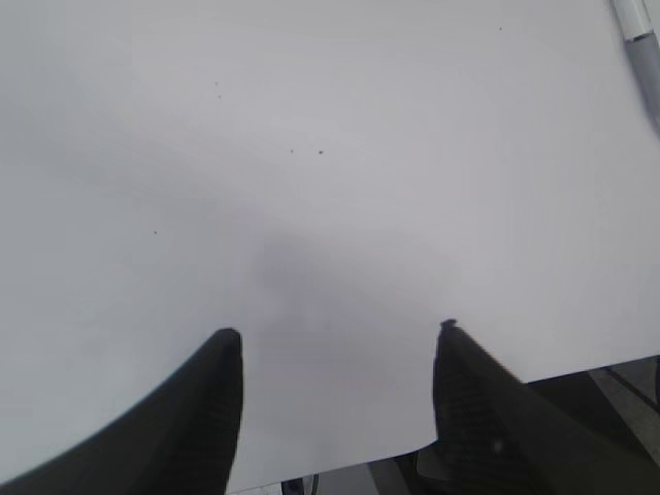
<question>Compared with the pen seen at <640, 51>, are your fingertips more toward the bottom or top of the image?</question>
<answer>The fingertips are nearer the bottom of the image than the pen seen at <640, 51>.</answer>
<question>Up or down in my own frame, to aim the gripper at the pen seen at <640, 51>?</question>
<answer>Go up.</answer>
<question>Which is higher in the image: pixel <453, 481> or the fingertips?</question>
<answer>The fingertips are higher in the image.</answer>
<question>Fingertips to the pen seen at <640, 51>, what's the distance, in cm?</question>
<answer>20.1cm in a straight line.</answer>
